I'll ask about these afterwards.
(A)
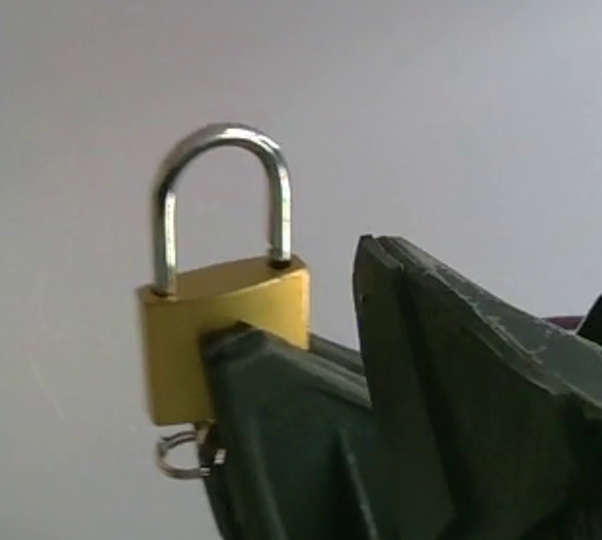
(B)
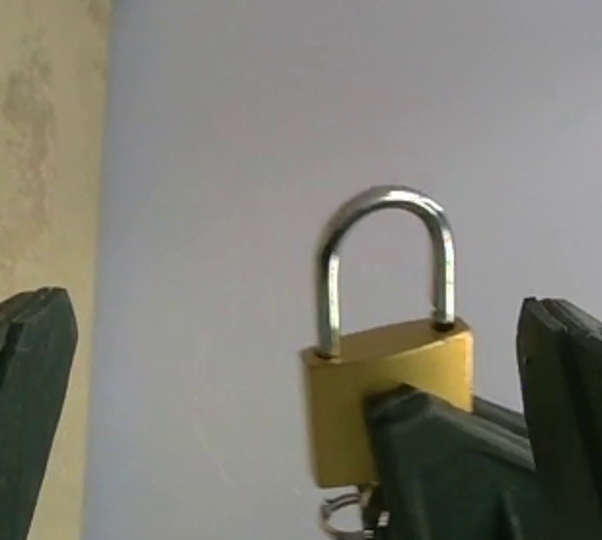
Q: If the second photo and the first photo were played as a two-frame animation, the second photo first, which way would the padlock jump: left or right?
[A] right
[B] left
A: B
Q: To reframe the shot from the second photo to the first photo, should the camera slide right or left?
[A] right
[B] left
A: A
